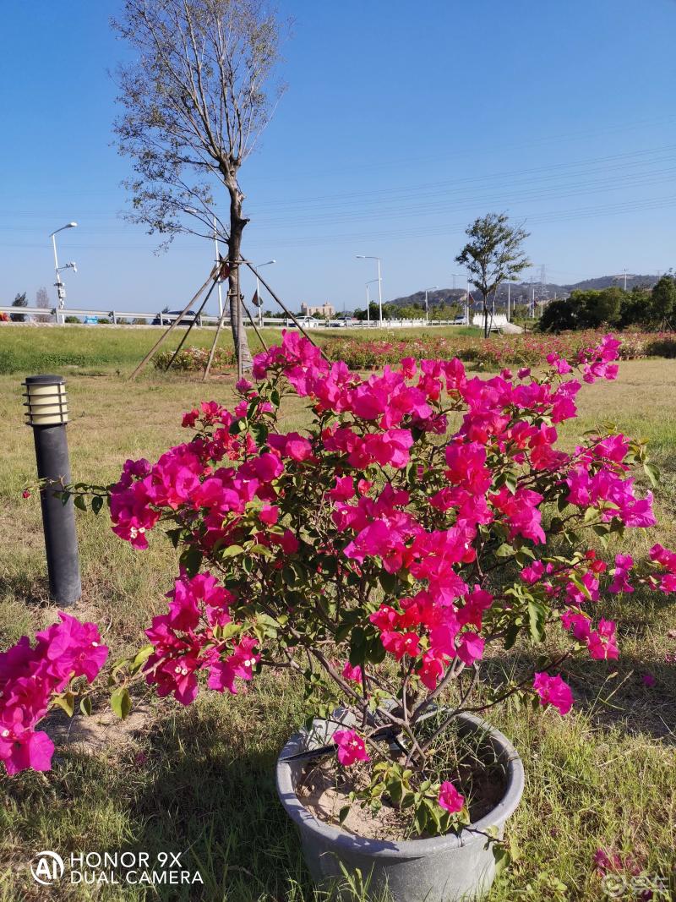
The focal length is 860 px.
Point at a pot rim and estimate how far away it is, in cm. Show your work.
Position in the image: (405, 845)
Endpoints: (289, 817), (520, 796)
Size in pixels = √((520 − 289)² + (817 − 796)²) = 232 px
Physical size ≈ 51.1 cm
Distance = focal length × physical size ÷ size in pixels = 860 × 51.1 ÷ 232 = 189.4 cm
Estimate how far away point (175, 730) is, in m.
2.267
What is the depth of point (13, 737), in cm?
172.6
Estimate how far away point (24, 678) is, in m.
1.725
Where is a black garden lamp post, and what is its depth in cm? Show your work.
Position in the image: (55, 478)
Endpoints: (42, 375), (66, 606)
Size in pixels = √((66 − 42)² + (606 − 375)²) = 232 px
Physical size ≈ 70.8 cm
Distance = focal length × physical size ÷ size in pixels = 860 × 70.8 ÷ 232 = 262.4 cm
